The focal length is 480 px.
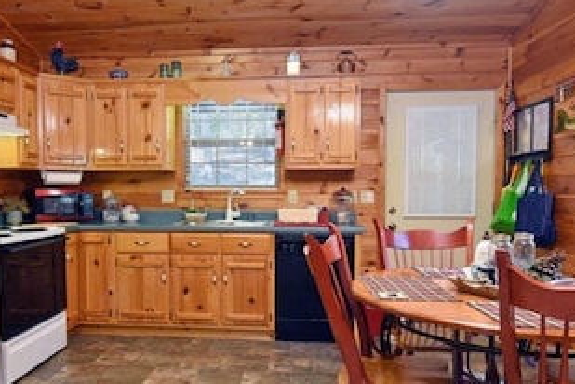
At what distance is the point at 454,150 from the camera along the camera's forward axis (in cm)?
435

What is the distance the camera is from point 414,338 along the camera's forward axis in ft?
8.21

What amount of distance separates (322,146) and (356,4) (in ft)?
3.61

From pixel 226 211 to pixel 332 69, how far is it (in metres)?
1.55

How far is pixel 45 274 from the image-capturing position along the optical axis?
306cm

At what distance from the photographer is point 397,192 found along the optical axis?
4.33 m

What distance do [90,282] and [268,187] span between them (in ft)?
5.65

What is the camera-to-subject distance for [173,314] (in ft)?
11.9

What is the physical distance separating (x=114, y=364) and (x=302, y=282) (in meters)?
1.46

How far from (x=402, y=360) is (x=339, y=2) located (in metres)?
2.75

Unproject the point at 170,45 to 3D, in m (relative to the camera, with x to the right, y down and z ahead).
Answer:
(-1.06, -1.28, 4.22)

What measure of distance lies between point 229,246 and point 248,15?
185 centimetres

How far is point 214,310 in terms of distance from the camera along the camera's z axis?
11.9 feet

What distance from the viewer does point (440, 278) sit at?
7.37ft

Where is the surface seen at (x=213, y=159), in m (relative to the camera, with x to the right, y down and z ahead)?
(-0.71, -0.29, 4.35)

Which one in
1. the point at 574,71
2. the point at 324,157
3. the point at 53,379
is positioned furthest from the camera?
the point at 324,157

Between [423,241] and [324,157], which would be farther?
[324,157]

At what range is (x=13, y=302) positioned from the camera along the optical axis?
2.70 m

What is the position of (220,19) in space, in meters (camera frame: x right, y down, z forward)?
(-0.57, -1.38, 3.91)

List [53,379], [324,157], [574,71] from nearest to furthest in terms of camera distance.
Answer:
[53,379]
[574,71]
[324,157]

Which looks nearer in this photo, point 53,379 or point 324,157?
point 53,379

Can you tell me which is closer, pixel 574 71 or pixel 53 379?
pixel 53 379

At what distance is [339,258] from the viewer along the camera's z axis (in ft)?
6.34
